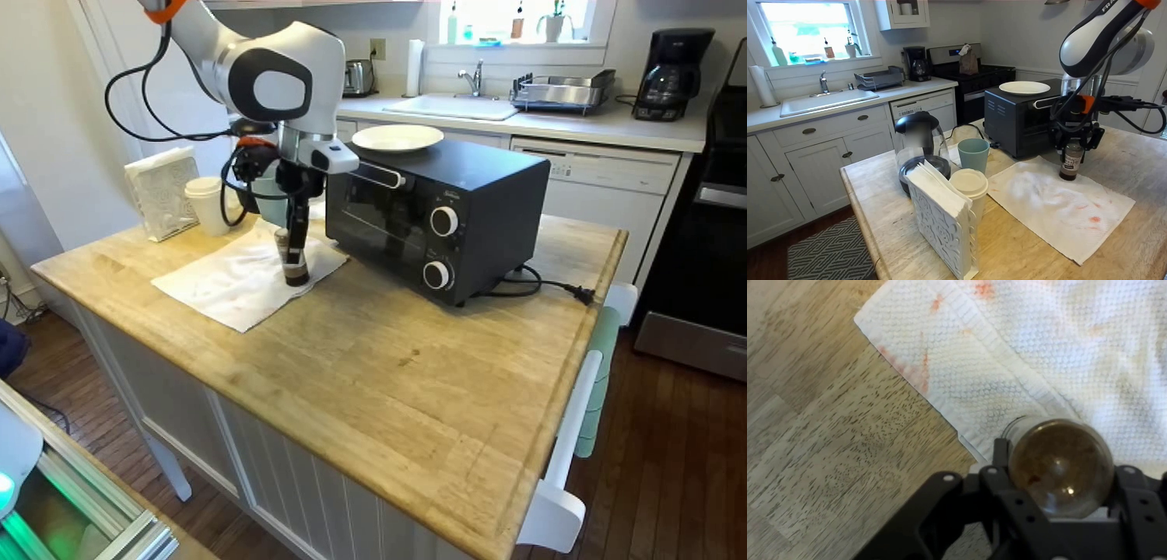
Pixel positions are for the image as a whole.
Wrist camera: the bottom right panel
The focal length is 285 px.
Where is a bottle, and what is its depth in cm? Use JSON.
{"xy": [1060, 462], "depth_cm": 13.6}
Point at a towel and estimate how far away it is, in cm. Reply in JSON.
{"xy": [1109, 369], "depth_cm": 22.1}
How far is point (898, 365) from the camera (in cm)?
21.9
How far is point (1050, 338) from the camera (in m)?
0.217
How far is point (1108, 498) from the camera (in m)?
0.129
